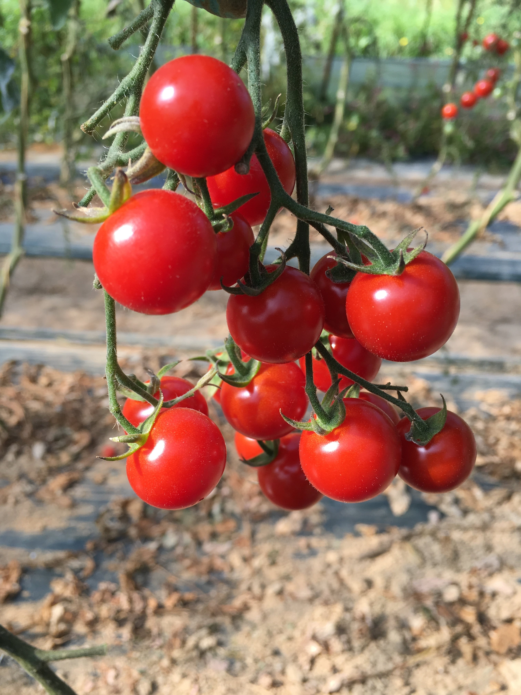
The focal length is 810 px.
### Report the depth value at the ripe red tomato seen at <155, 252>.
Roughly 0.184 m

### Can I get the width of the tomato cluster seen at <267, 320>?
Roughly 0.091 m

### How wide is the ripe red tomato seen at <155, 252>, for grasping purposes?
Roughly 0.028 m

